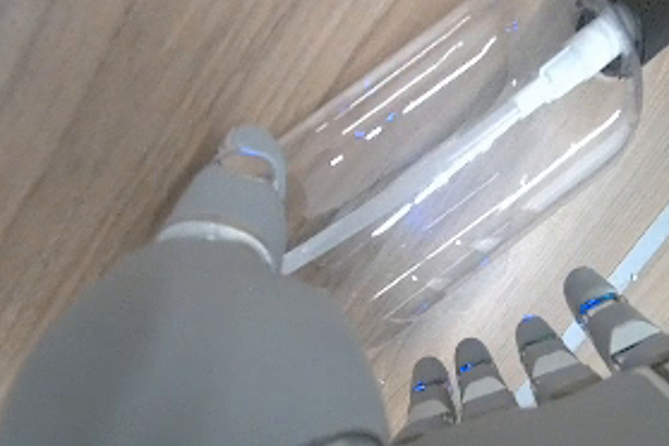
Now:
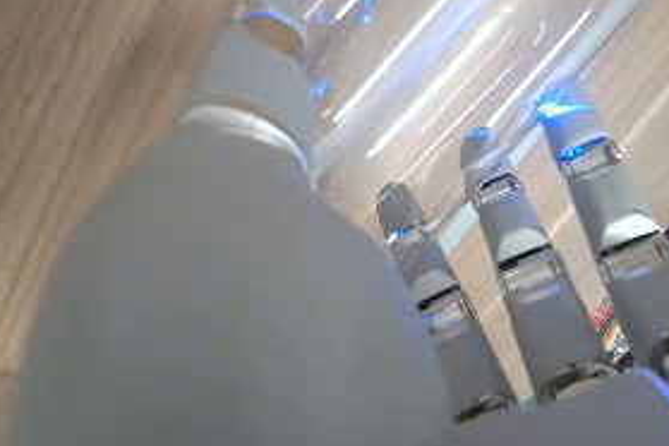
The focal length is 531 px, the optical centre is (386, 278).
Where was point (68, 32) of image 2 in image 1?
[149, 212]
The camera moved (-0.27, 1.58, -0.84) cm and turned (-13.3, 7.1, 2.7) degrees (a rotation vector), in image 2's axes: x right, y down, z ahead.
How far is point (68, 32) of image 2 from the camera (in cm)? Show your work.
In image 1: (149, 212)
Lens distortion: small, but non-square pixels can throw off triangulation
Depth by eye: about 16.9 cm
